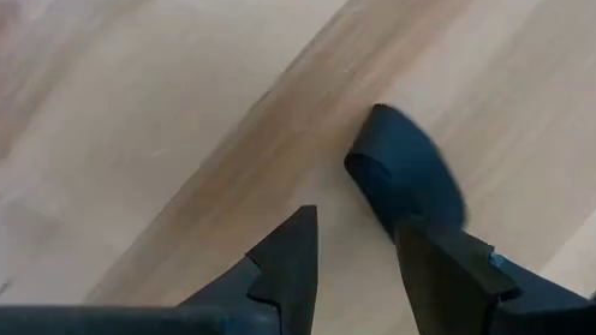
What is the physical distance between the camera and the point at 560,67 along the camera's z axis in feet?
0.418

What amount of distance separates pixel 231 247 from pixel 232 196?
1.6cm

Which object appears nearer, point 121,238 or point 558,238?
point 121,238

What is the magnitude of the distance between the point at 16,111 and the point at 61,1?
26 millimetres

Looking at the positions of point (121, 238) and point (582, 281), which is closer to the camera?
point (121, 238)

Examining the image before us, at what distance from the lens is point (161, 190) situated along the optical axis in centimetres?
10.4

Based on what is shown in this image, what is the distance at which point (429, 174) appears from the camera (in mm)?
119

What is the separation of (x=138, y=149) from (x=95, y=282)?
1.55 inches

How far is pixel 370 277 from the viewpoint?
0.135m

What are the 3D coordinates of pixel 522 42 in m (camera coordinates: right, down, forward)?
(0.072, -0.040, 0.120)

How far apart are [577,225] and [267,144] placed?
139 mm

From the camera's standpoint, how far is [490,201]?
0.455 feet

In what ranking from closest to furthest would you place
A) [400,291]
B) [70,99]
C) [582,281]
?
1. [70,99]
2. [400,291]
3. [582,281]

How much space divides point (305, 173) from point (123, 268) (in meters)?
0.056

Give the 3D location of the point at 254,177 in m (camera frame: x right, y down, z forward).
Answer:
(-0.012, 0.003, 0.110)

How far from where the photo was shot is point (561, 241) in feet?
0.520

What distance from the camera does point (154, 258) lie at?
110 millimetres

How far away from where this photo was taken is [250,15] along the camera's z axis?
9.5cm

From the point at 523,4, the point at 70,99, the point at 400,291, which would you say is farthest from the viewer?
the point at 400,291

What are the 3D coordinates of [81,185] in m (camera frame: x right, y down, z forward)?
(-0.053, 0.004, 0.098)

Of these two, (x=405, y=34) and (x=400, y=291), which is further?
(x=400, y=291)

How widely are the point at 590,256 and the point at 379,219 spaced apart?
0.379ft

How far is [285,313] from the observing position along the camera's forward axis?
0.217 ft
